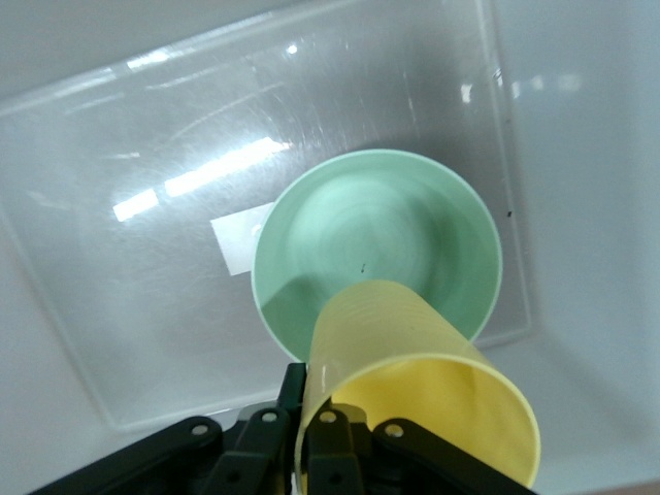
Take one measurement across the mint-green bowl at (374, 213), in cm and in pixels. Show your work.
True span ≈ 12.4 cm
Opposite edges: (254, 266), (497, 235)
Span in the image = sqrt((497 - 254)^2 + (266 - 235)^2) = 245 px
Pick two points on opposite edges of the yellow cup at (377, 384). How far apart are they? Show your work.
True span ≈ 6.7 cm
Opposite edges: (305, 387), (510, 381)
Span in the image = sqrt((510 - 305)^2 + (387 - 381)^2) = 205 px
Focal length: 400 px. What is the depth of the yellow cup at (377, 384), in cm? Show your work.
Distance = focal length * true span / span in the image = 400 * 6.7 / 205 = 13.1 cm
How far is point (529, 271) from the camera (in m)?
0.238
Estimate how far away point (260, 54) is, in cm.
20.7
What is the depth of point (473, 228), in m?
0.206
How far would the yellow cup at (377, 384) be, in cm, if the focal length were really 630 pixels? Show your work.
Distance = focal length * true span / span in the image = 630 * 6.7 / 205 = 20.6 cm
